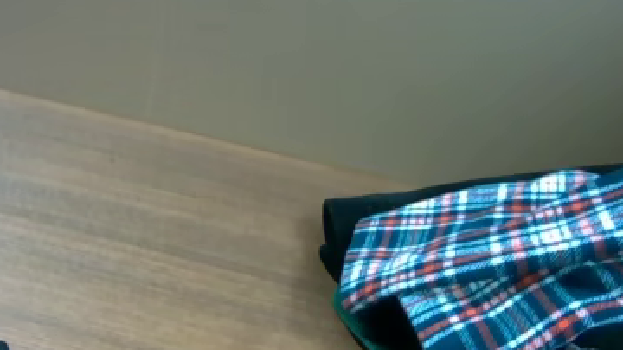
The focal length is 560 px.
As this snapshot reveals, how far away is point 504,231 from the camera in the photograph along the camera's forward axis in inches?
13.91

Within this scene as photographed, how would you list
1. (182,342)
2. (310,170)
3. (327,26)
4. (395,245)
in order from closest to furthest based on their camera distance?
(182,342), (395,245), (327,26), (310,170)

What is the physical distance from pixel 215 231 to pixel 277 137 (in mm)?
185

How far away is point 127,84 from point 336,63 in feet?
0.766

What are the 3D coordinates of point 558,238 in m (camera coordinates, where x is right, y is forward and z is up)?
(0.145, 0.332, -0.037)

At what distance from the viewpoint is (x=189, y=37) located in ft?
1.917

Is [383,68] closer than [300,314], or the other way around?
[300,314]

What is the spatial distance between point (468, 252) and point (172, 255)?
8.60 inches

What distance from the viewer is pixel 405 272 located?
1.138 ft

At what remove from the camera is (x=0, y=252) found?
39.0 cm

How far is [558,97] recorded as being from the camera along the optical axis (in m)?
0.572

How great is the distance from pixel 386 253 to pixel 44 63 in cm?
45.5

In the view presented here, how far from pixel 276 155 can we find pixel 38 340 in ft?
1.136

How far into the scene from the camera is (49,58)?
611mm

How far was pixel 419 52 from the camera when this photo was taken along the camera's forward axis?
0.566 metres

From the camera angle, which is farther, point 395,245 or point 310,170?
point 310,170

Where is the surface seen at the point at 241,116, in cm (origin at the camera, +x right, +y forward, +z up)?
(-7.8, 61.9, 6.4)

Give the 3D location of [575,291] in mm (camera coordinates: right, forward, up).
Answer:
(146, 313, -65)

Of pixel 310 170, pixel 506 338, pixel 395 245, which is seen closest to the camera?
pixel 506 338

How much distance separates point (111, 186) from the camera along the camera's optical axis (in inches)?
19.69

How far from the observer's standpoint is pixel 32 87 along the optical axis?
630 millimetres

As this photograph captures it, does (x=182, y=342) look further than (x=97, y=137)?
No

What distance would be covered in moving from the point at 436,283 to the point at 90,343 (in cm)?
20.9
